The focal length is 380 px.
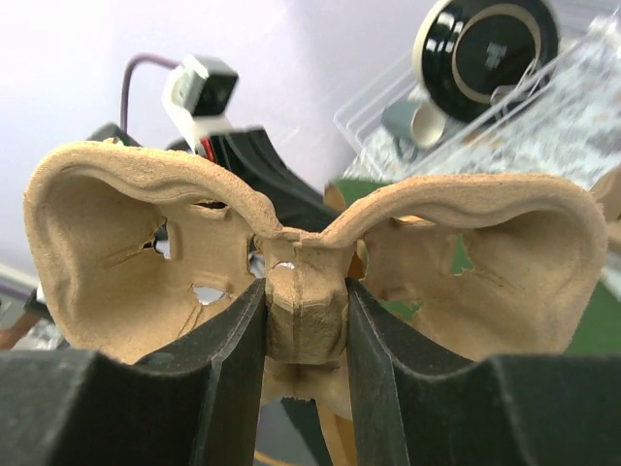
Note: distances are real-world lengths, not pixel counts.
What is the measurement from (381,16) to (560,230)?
33.74 inches

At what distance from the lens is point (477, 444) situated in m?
0.029

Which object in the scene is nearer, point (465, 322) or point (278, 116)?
point (465, 322)

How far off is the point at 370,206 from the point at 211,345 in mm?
57

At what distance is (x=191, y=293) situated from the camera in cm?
17.6

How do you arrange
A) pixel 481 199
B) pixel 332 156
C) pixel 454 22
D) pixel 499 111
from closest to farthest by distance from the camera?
pixel 481 199 < pixel 454 22 < pixel 499 111 < pixel 332 156

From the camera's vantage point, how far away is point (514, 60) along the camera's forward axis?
1.982ft

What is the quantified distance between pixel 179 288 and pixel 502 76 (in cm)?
64.1

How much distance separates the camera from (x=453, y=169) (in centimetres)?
69.9

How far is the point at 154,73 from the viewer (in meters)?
0.676

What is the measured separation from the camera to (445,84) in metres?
0.627

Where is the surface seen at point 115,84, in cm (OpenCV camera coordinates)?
(-33.9, -26.5, 65.8)

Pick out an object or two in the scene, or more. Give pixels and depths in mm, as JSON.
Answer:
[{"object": "pulp cup carrier", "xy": [467, 242], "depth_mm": 159}]

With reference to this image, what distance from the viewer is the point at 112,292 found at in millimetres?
160

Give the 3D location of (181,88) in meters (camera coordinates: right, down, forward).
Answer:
(-0.097, -0.112, 0.286)

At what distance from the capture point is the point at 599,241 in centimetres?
11.9

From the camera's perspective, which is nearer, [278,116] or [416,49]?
[416,49]

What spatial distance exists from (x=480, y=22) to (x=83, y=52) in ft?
2.096
